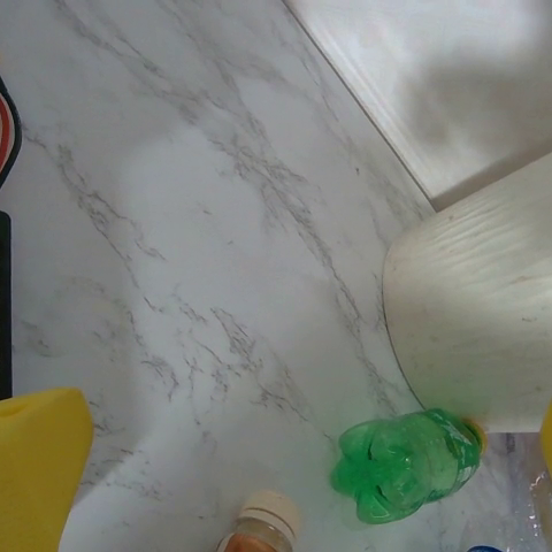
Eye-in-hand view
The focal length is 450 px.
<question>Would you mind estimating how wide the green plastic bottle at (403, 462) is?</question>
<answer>around 2.2 inches</answer>
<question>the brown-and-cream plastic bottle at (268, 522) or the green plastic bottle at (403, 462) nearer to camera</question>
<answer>the brown-and-cream plastic bottle</answer>
